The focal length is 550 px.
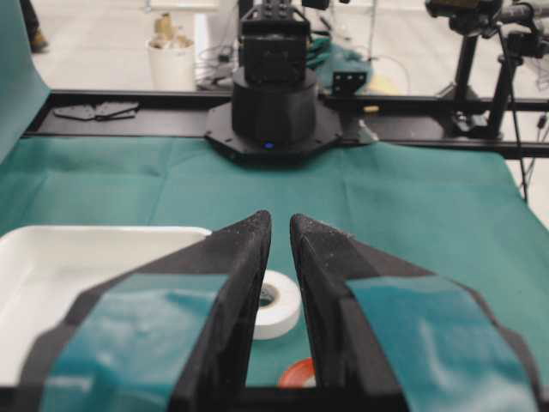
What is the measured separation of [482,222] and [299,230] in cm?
57.2

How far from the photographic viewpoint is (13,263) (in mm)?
542

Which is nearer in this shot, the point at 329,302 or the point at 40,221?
the point at 329,302

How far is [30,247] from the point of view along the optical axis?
0.563 m

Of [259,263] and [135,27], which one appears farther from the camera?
[135,27]

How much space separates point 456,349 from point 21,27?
803 mm

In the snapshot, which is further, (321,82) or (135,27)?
(135,27)

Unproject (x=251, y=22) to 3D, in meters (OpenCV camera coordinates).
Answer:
(-0.018, -0.226, 0.689)

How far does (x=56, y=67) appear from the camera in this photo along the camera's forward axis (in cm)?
318.0

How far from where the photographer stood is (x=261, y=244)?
143 mm

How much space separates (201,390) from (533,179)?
2.605 ft

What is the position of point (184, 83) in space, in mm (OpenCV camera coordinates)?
(-328, -479, 2214)

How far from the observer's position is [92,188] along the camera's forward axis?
708 mm

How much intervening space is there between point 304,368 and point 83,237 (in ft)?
0.878

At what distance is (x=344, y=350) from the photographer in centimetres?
9.4

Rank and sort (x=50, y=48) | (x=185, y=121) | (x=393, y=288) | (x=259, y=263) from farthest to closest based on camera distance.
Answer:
(x=50, y=48) > (x=185, y=121) > (x=259, y=263) > (x=393, y=288)

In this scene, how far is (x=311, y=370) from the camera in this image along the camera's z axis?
446 mm

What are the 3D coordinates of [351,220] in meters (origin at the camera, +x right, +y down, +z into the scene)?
(0.102, 0.022, 0.655)

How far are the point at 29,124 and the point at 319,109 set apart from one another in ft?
1.424

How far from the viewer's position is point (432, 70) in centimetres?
321.2

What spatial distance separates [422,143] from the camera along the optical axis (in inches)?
32.17

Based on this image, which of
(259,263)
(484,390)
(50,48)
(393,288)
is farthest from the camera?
(50,48)

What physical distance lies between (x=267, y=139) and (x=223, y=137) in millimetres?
64
